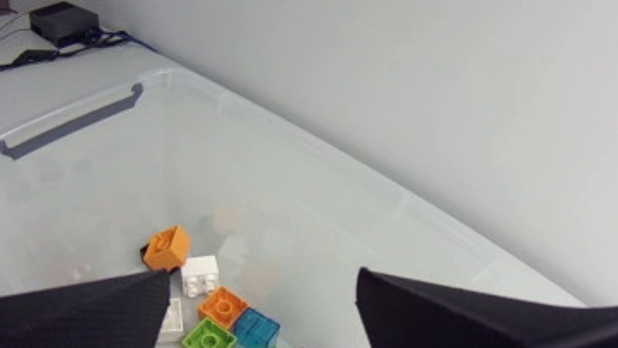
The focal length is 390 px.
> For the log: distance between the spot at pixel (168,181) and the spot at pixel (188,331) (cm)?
13.4
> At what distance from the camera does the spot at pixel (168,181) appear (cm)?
33.0
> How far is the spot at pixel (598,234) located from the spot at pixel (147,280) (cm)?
47.7
